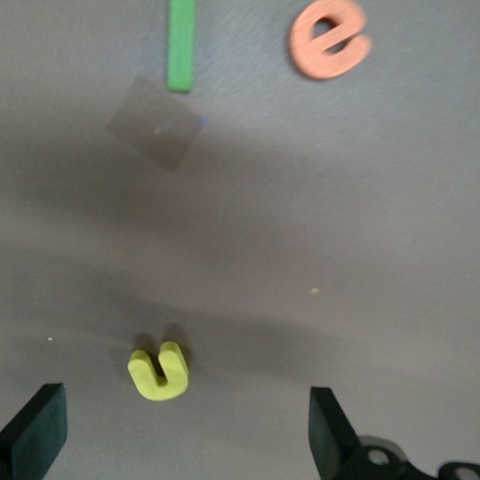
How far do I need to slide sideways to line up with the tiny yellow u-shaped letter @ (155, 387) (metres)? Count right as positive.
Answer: -0.017
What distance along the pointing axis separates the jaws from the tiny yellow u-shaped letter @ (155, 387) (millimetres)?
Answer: 18
